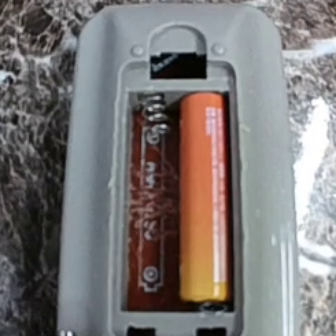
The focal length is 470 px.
Question: Let me know the length of the orange battery at pixel column 205, row 198. Measure in cm. Roughly is fine. Tell me briefly.
Answer: That's around 4 cm.

